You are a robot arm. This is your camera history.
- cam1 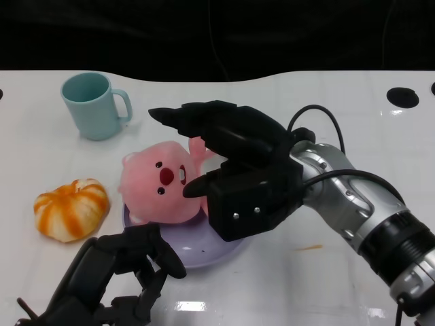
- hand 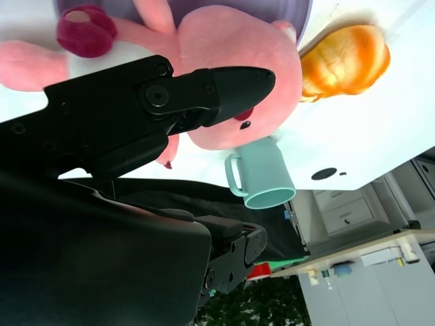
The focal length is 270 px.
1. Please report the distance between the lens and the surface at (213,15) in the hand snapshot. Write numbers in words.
nineteen centimetres
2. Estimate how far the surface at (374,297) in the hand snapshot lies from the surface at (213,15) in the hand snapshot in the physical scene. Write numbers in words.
two hundred thirty-three centimetres
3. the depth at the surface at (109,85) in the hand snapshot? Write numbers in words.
eight centimetres
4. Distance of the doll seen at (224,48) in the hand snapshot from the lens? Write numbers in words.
eighteen centimetres
